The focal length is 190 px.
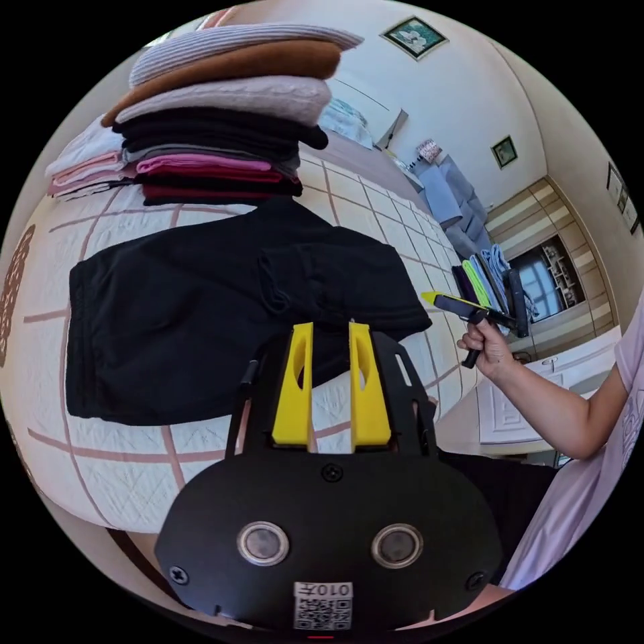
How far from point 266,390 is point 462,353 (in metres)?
0.70

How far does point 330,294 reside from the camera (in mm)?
307

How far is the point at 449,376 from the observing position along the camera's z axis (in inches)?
18.33

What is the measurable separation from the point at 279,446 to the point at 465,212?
336.3 cm

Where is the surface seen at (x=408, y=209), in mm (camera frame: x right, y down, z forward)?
(427, -597, 780)

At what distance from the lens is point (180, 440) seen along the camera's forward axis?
0.15m

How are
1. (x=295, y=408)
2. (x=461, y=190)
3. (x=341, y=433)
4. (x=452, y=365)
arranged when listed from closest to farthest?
(x=295, y=408)
(x=341, y=433)
(x=452, y=365)
(x=461, y=190)

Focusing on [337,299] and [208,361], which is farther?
[337,299]

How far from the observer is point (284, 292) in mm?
256

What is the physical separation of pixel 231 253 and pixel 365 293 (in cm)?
24.4

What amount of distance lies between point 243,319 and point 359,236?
1.068ft

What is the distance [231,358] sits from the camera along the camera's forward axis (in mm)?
202

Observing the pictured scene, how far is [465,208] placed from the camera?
6.378 feet

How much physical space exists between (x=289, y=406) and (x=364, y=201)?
2.283 feet

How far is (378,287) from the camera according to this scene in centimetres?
37.6

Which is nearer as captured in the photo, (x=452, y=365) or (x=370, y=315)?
(x=370, y=315)

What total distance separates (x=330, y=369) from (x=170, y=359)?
0.681 ft

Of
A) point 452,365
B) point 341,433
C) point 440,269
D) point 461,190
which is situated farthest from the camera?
point 461,190

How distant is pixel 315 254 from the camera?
12.68 inches

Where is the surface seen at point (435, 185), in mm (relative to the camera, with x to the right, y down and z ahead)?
(1252, -1608, 1525)

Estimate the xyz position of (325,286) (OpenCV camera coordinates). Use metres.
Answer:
(0.003, -0.069, 0.307)

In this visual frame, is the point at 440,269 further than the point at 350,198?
Yes

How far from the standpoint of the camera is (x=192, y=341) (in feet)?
0.60
